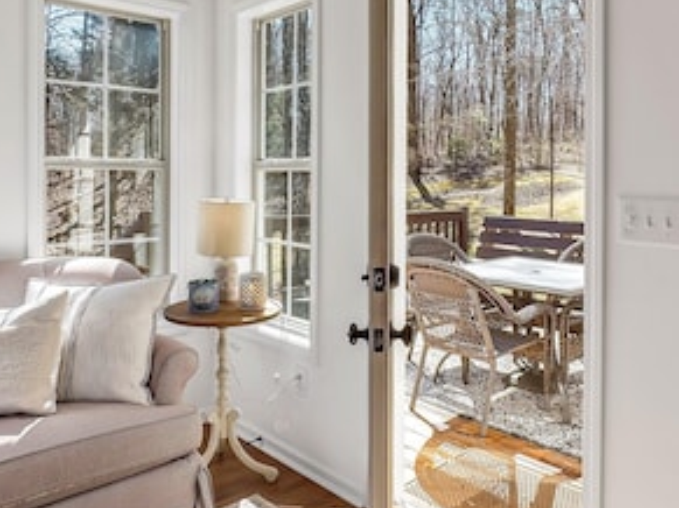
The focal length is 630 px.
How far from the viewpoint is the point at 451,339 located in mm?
3249

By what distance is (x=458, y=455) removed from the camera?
304 cm

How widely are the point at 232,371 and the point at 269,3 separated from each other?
189 centimetres

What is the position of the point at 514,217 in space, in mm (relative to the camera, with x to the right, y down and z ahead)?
(1569, -353, 5523)

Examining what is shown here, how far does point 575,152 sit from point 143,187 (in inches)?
154

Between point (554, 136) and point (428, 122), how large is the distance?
1.18m

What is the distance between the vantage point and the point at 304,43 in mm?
2956

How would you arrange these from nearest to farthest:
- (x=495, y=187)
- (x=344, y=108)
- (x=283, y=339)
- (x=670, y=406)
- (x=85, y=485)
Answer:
(x=670, y=406)
(x=85, y=485)
(x=344, y=108)
(x=283, y=339)
(x=495, y=187)

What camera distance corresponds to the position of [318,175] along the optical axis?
2757 mm

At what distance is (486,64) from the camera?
5.59m

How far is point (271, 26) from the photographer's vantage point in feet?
10.4

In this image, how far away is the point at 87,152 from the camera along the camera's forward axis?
311 centimetres

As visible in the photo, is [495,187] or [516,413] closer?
[516,413]

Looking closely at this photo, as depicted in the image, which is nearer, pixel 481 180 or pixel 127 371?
pixel 127 371

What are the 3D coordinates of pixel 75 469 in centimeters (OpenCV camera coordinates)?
(-81, 65, 210)

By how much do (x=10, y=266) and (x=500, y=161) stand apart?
4.39 meters

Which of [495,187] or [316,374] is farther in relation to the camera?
[495,187]

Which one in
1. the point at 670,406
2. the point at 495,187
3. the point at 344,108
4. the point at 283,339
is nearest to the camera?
the point at 670,406

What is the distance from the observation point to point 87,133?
10.2 feet

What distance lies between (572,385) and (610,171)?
102 inches

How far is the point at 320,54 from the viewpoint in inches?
103

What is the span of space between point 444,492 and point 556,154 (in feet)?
12.6

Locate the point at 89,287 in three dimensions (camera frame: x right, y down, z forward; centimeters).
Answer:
(-97, 11, 255)
